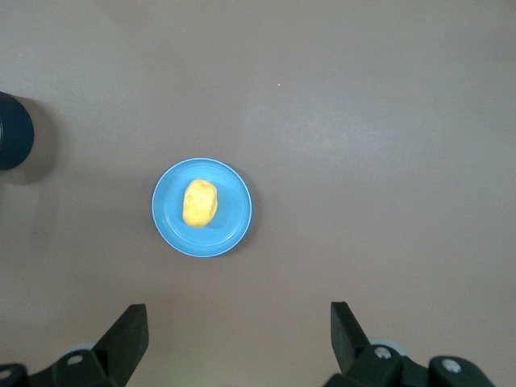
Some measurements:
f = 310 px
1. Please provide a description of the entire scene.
A round blue plate holding a yellow, potato-like object rests on a plain greyish-beige surface. Part of a dark blue rounded object is visible at the left edge. Two black gripper fingers extend into view along the bottom of the image.
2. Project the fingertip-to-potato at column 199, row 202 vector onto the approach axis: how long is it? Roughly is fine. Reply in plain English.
Roughly 42 cm.
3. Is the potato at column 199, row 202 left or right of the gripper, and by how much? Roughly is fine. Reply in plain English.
Close to 10 cm left.
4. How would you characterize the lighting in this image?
Soft, with mild shadows
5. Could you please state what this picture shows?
The picture shows a yellow, lumpy object on a blue dish, viewed from above with black gripper fingers at the lower edge.
